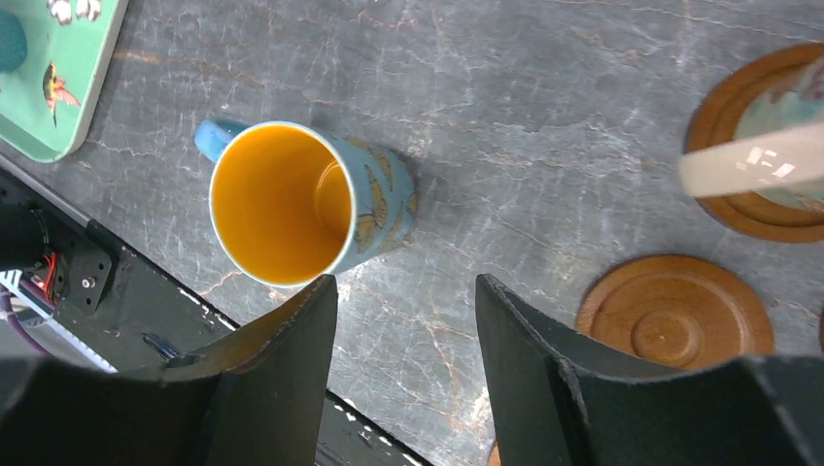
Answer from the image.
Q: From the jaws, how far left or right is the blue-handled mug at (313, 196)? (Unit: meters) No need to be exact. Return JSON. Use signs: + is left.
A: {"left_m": 0.07}
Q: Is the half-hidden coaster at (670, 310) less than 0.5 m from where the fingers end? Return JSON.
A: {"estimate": true}
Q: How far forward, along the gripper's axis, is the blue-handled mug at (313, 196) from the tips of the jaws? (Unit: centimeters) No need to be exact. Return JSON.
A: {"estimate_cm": 14}
